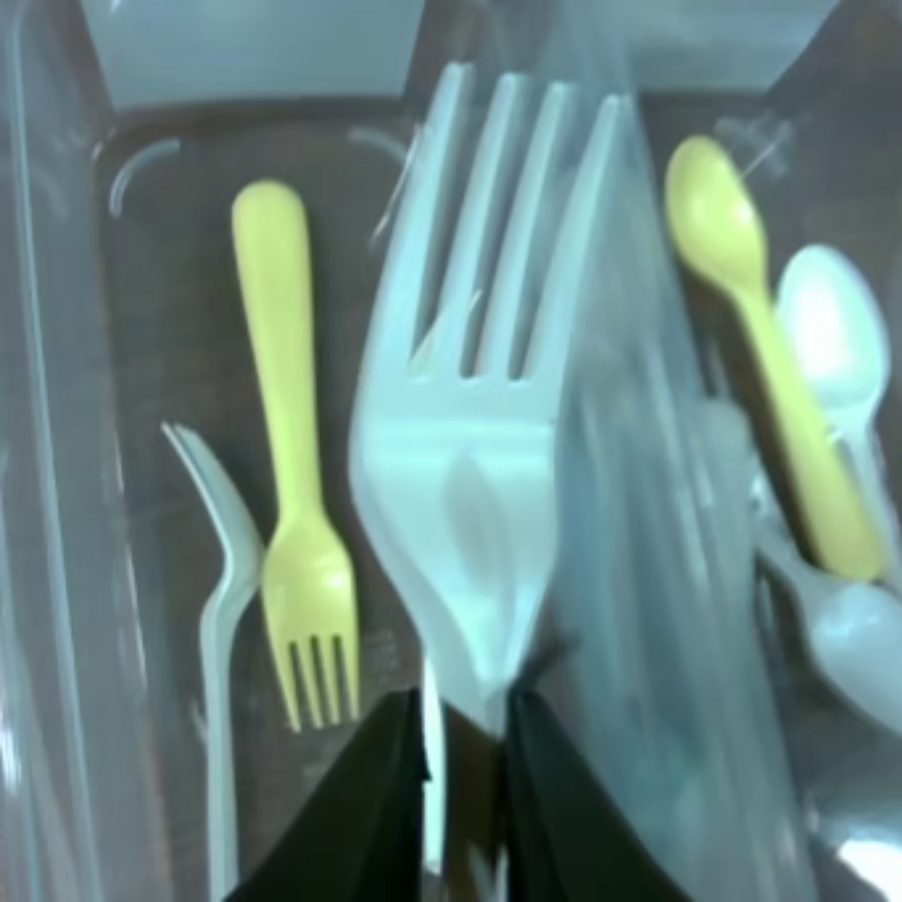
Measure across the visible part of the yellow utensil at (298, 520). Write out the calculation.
Actual size ≈ 16.2 cm
Endpoints: (256, 183), (324, 722)
Size in pixels = √((324 - 256)² + (722 - 183)²) = 543 px
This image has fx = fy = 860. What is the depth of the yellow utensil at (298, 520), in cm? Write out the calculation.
Distance from the camera = focal length · actual size / size in pixels = 860 · 16.2 / 543 = 25.7 cm
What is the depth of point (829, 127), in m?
0.33
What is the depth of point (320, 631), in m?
0.24
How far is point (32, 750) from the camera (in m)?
0.23
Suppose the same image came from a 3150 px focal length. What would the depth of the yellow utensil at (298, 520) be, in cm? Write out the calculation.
Distance from the camera = focal length · actual size / size in pixels = 3150 · 16.2 / 543 = 94.0 cm
